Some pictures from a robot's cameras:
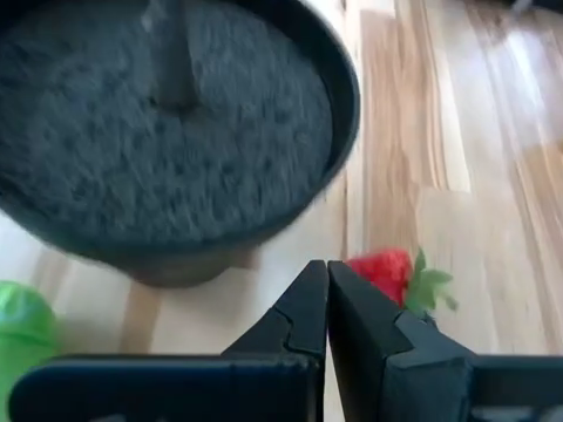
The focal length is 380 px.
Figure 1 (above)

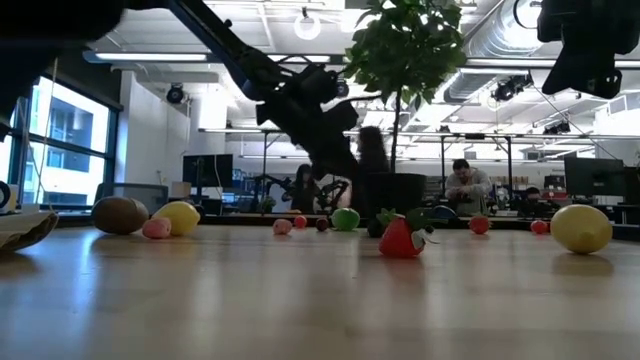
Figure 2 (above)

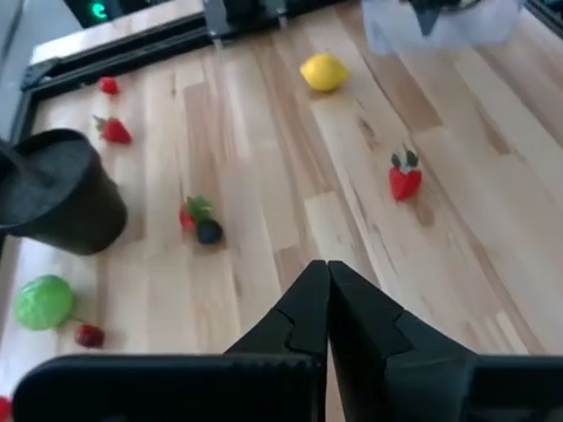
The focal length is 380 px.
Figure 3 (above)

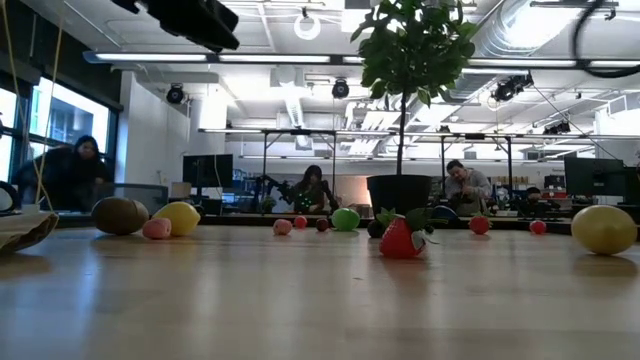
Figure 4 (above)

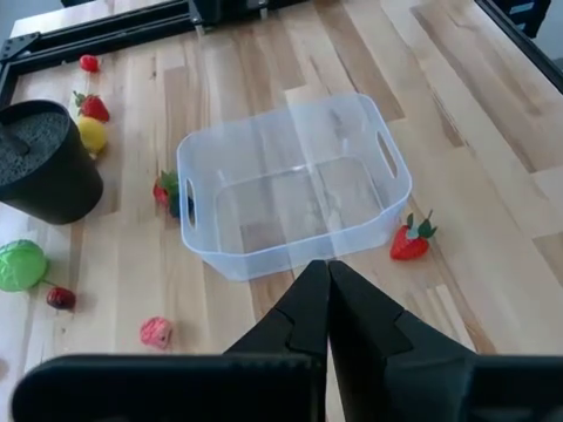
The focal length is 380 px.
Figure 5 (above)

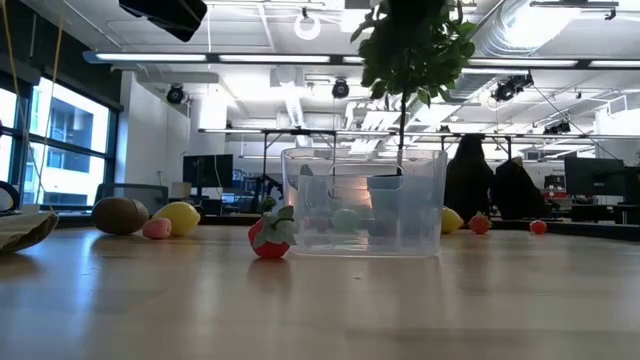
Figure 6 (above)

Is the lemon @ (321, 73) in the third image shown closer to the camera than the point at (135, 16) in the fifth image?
Yes
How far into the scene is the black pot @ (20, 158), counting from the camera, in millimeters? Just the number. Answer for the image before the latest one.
388
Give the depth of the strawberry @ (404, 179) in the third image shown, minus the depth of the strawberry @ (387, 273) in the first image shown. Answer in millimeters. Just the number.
178
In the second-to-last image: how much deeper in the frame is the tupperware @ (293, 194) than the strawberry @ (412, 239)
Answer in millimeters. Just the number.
68
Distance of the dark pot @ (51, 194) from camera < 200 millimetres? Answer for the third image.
No
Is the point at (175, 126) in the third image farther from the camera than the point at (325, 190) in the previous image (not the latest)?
Yes
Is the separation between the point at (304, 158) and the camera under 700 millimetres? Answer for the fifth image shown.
Yes
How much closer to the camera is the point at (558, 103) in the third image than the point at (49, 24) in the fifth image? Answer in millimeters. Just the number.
302
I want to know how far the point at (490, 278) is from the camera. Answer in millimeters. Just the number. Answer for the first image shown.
215
